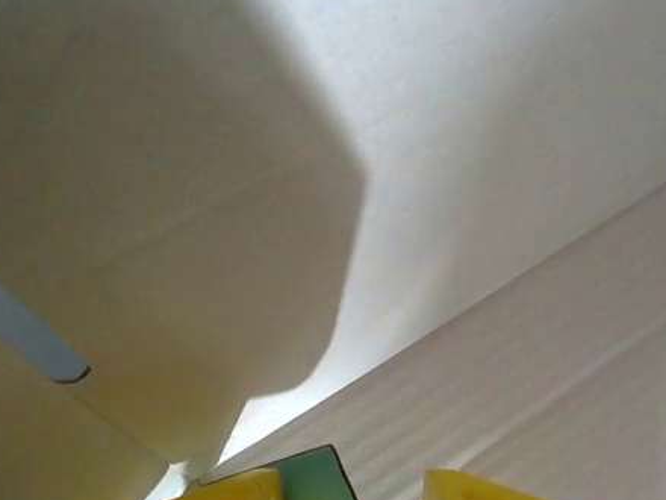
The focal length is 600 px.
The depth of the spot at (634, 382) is 0.149 m.
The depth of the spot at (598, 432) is 0.140 m.
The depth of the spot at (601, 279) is 0.152 m.
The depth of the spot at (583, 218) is 0.153 m.
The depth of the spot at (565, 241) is 0.150 m.
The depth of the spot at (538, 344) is 0.139 m.
